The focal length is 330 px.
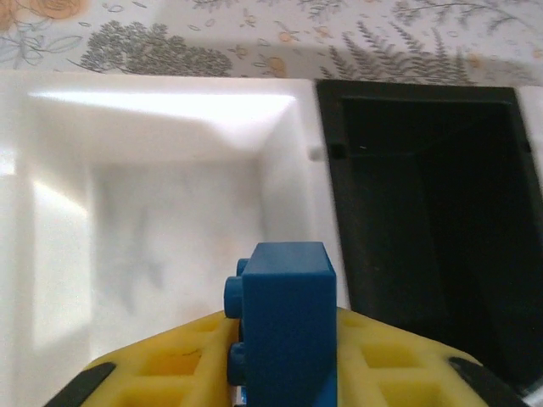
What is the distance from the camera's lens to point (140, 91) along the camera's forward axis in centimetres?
12.6

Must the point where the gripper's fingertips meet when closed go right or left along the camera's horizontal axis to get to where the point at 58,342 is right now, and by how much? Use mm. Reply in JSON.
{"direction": "left", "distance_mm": 83}

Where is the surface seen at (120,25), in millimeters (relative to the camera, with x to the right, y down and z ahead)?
(-99, -115, 211)

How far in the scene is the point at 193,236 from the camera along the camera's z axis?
7.63 inches

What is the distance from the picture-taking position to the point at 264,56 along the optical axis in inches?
9.17

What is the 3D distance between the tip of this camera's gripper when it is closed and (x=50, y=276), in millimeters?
88

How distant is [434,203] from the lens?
235 millimetres

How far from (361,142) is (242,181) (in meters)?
0.08

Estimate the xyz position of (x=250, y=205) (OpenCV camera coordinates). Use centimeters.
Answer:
(-1.5, 0.1, 20.6)

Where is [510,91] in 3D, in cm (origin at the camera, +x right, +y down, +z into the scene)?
(12.9, -6.1, 17.9)

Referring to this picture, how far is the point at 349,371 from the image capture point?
0.06 metres

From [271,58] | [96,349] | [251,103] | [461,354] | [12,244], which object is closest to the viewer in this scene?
[461,354]

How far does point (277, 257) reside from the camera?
82mm

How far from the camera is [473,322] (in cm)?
21.5

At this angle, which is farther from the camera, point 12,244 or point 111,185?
point 111,185

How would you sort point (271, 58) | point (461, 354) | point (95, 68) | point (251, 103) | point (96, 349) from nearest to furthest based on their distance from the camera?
point (461, 354), point (251, 103), point (96, 349), point (95, 68), point (271, 58)

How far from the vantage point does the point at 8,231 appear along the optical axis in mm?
105

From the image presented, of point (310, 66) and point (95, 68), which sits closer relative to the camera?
point (95, 68)

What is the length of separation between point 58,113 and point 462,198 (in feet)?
0.74

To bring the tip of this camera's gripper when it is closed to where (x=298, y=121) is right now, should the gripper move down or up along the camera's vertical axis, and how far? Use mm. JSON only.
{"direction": "up", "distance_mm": 70}

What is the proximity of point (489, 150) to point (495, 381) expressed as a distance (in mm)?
173

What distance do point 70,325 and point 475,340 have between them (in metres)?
0.23

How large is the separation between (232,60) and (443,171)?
16.3 centimetres

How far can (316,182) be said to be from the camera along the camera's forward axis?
140 millimetres

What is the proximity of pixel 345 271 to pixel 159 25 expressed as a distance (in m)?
0.20

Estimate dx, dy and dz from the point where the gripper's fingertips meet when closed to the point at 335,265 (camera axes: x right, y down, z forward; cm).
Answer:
(2.3, -0.9, 3.9)

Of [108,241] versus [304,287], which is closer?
[304,287]
